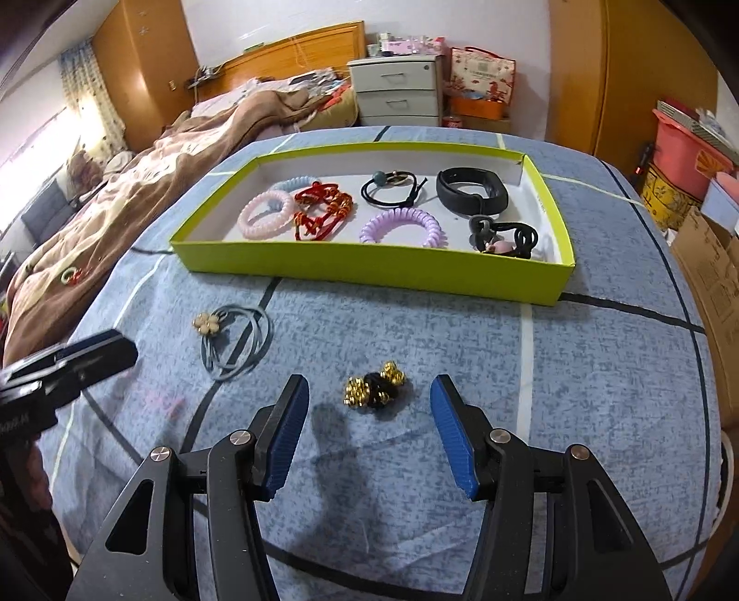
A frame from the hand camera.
The estimated depth of the flower charm located at x=234, y=338 from the camera is sixteen centimetres.
The lime-green tray located at x=369, y=269 is more remote from the camera than the point at x=581, y=456 by ten centimetres.
The scene depth at the point at x=258, y=81 is one hundred thirty centimetres.
The point at x=314, y=179 sits twenty-five centimetres from the camera.
Along the camera's viewing axis, the point at x=192, y=196 is thirty-one centimetres out.
As the crow flies, the lime-green tray located at x=369, y=269 to the flower charm located at x=234, y=338 is nine centimetres.
The point at x=407, y=88 appears at a camera distance of ninety-six centimetres.
